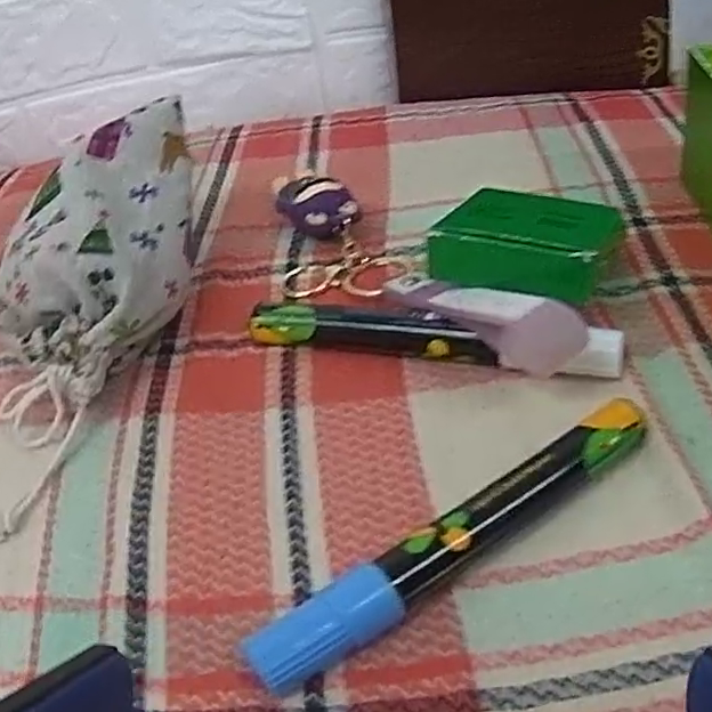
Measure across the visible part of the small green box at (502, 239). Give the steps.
Physical span ≈ 6.4 cm
Edges: (430, 226), (614, 259)
Span in pixels = √((614 - 430)² + (259 - 226)²) = 187 px
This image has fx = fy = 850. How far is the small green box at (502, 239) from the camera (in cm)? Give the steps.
Depth = focal length × physical span / span in pixels = 850 × 6.4 / 187 = 29.1 cm
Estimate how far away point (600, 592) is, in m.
0.222
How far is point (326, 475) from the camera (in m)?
0.266
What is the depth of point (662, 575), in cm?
22.3
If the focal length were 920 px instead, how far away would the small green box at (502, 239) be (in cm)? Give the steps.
Depth = focal length × physical span / span in pixels = 920 × 6.4 / 187 = 31.5 cm
